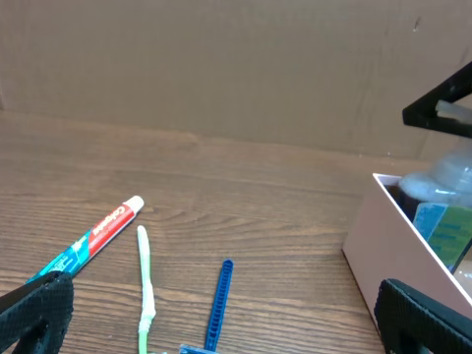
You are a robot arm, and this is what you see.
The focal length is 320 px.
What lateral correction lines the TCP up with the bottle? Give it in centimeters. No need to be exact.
right 19 centimeters
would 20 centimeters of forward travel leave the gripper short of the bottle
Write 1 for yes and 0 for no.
0
